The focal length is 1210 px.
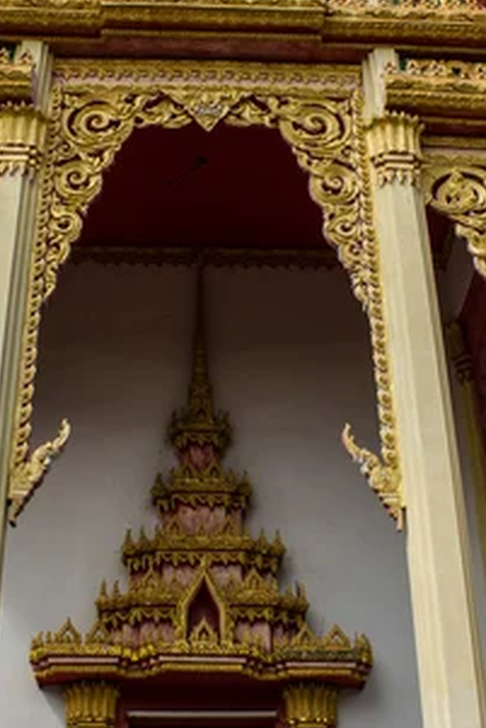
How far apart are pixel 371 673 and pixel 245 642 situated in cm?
79

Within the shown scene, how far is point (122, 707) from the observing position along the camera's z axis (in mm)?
7246

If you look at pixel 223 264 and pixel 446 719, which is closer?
pixel 446 719

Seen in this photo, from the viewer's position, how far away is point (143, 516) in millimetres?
7817

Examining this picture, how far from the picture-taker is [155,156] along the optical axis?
7.73m

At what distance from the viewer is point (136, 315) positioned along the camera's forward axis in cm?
852

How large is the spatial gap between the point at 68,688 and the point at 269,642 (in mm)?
1218

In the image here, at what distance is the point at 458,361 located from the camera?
807 centimetres

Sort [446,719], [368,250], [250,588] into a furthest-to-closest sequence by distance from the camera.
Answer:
[250,588], [368,250], [446,719]

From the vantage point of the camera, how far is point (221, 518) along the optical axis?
7733mm

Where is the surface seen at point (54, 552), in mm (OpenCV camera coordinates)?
(-1194, 1191, 7662)

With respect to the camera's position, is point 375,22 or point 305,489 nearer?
point 375,22

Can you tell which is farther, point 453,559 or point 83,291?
point 83,291

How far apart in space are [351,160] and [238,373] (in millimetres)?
2440

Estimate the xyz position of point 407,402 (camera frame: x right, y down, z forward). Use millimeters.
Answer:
(749, 175, 5554)

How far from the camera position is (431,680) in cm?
496

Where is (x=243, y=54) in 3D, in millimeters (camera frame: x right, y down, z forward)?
(0, -1690, 6535)

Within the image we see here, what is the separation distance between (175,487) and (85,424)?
799 mm

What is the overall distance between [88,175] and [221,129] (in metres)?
1.66

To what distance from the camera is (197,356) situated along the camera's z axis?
827 cm

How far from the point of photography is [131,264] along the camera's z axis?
870 cm

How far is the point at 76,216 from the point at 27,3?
1353mm

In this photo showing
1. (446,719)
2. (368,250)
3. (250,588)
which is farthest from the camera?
(250,588)
